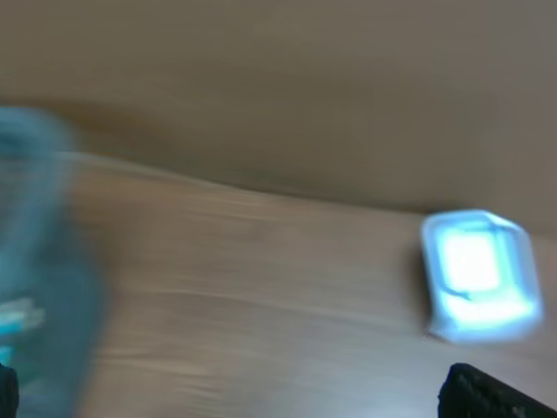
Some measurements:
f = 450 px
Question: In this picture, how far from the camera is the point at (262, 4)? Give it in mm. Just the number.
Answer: 418

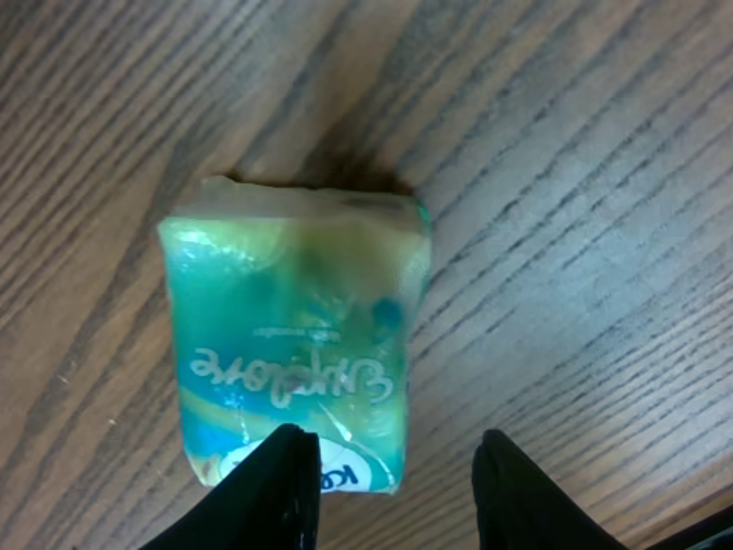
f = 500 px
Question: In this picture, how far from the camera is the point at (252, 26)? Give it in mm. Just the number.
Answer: 100

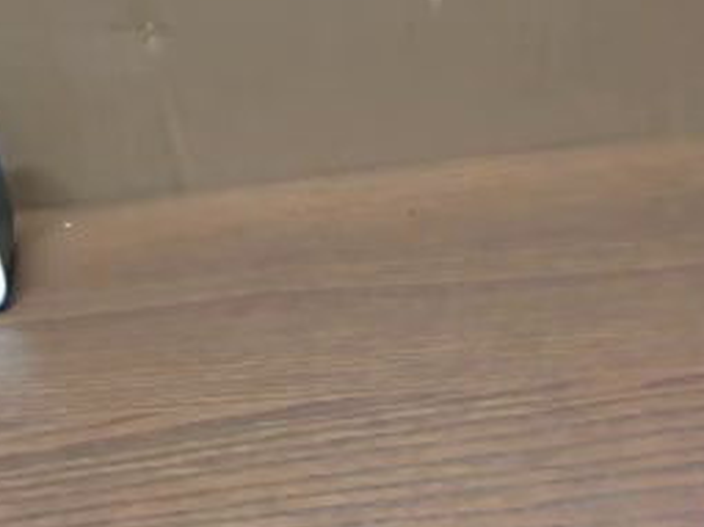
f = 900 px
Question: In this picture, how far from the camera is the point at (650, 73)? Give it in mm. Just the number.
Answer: 589

